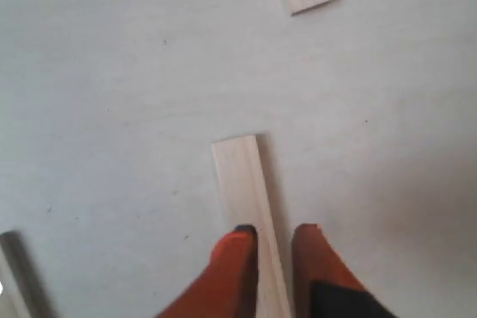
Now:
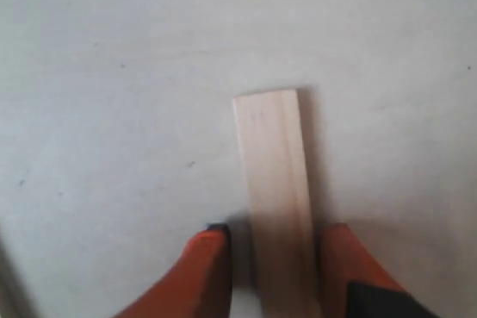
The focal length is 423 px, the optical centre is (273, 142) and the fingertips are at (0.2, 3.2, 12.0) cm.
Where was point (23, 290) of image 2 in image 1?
[45, 294]
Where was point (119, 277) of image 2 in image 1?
[121, 280]
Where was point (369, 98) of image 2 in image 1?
[303, 140]
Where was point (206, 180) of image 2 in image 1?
[187, 203]
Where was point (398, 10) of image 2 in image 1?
[317, 82]
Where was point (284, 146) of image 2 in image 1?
[250, 174]
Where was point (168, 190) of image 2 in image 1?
[158, 212]
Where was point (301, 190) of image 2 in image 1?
[261, 205]
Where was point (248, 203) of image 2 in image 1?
[227, 218]
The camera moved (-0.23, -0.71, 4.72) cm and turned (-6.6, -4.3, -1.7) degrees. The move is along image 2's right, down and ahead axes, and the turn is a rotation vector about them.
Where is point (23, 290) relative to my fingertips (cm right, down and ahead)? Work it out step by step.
In image 1: (45, 294)
Lens distortion: small
Corrected for the turn = (45, 294) rotated by (6.6, 4.3, 1.7) degrees = (88, 231)
Shift in x = 88 − 23 = 65 px
Pixels from centre = 88 − 273 = -185 px
Depth = (focal length × move right − pixels from centre × move ahead) ÷ shift = (423 × (-0.23) − (-185) × 4.72) ÷ 65 = (-97.29 − (-873.2)) ÷ 65 = 775.91 ÷ 65 = 11.9 cm
Right of the camera = (x − centre x) × depth ÷ focal length = (23 − 273) × 11.9 ÷ 423 = -7.0 cm
Down from the camera = (y − centre y) × depth ÷ focal length = (290 − 142) × 11.9 ÷ 423 = 4.2 cm
Offset = (right, down, depth) − fingertips = (-7.0, 4.2, 11.9) − (0.2, 3.2, 12.0) = (-7.2, 1.0, -0.1) cm
Between the fingers? no
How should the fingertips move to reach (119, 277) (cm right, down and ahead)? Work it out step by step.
In image 1: (121, 280)
Lens distortion: small
Corrected for the turn = (121, 280) rotated by (6.6, 4.3, 1.7) degrees = (157, 221)
Shift in y = 221 − 277 = -56 px
Pixels from centre = 221 − 142 = 79 px
Depth = (focal length × move down − pixels from centre × move ahead) ÷ shift = (423 × (-0.71) − 79 × 4.72) ÷ (-56) = (-300.33 − 372.88) ÷ (-56) = -673.21 ÷ (-56) = 12.0 cm
Right of the camera = (x − centre x) × depth ÷ focal length = (119 − 273) × 12.0 ÷ 423 = -4.4 cm
Down from the camera = (y − centre y) × depth ÷ focal length = (277 − 142) × 12.0 ÷ 423 = 3.8 cm
Offset = (right, down, depth) − fingertips = (-4.4, 3.8, 12.0) − (0.2, 3.2, 12.0) = (-4.6, 0.6, 0.0) cm
Between the fingers? maybe
